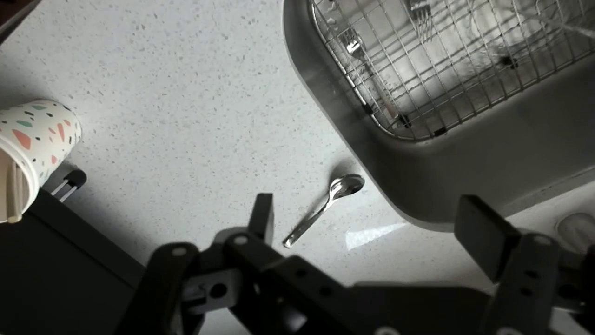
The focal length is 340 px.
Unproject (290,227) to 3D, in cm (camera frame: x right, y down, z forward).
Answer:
(-1.3, 8.0, 46.1)

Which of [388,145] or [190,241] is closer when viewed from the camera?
[190,241]

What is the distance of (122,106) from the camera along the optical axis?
0.369 metres

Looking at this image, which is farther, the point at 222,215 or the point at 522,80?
the point at 522,80

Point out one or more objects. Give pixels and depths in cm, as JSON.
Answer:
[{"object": "spoon", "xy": [335, 191], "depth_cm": 41.9}]

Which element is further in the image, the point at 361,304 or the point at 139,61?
the point at 139,61

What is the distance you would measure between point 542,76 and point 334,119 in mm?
424

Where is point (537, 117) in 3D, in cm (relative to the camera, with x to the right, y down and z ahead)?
(38.0, -8.2, 54.7)

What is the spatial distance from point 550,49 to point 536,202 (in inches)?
11.16

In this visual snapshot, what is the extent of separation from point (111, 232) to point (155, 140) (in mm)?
172

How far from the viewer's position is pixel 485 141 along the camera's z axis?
569 millimetres

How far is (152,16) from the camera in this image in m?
0.319

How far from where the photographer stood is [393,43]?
0.551m

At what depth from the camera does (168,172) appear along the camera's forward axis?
1.361 ft

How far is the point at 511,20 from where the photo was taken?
0.533 m

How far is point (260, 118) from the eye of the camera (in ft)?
1.226

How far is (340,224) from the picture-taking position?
0.456 meters

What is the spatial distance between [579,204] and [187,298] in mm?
513
